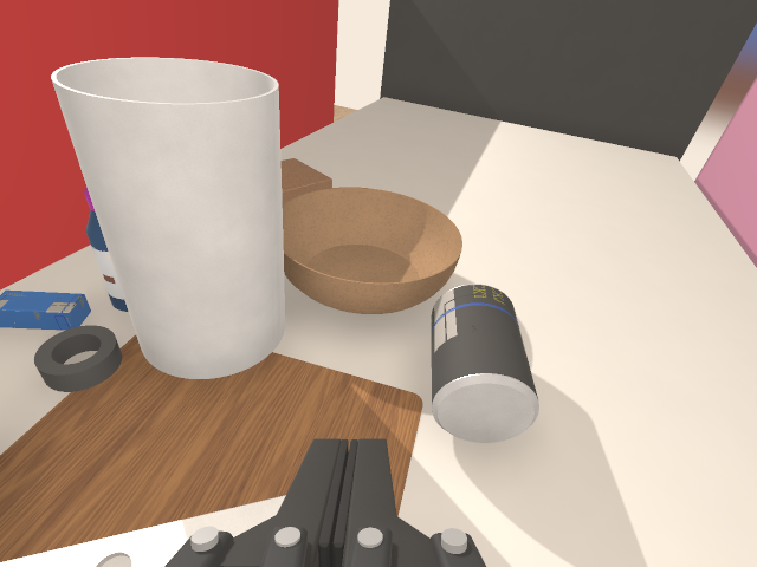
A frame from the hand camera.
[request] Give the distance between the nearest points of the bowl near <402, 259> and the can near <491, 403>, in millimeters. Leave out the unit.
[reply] 14
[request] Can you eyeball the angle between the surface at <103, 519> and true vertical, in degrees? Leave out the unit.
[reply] 90
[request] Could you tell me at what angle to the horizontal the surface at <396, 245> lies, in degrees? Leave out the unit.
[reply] 39
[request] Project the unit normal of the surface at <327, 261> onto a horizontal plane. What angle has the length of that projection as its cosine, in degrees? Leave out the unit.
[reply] 90
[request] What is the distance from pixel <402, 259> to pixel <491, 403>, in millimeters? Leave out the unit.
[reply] 246
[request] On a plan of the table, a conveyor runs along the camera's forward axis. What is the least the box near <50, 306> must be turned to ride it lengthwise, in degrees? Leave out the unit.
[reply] 82
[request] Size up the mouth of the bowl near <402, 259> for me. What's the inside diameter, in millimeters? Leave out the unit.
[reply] 193
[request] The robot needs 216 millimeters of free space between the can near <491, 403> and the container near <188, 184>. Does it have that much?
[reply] no
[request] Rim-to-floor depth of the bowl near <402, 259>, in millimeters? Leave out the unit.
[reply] 61
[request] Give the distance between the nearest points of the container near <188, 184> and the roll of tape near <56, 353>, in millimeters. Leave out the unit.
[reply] 14
